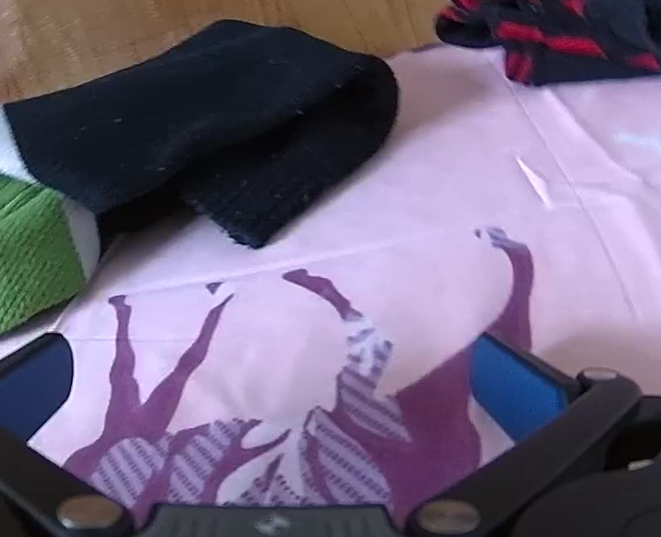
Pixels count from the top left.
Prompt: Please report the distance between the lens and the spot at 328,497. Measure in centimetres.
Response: It's 14.2 centimetres away.

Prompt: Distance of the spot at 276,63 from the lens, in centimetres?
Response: Its depth is about 28.2 centimetres.

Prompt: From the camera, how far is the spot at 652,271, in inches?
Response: Around 6.7 inches.

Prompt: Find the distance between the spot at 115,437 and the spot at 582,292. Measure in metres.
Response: About 0.152 metres.

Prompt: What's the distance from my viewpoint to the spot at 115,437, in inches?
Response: About 7.1 inches from the camera.

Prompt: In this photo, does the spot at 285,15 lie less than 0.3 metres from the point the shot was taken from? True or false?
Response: false

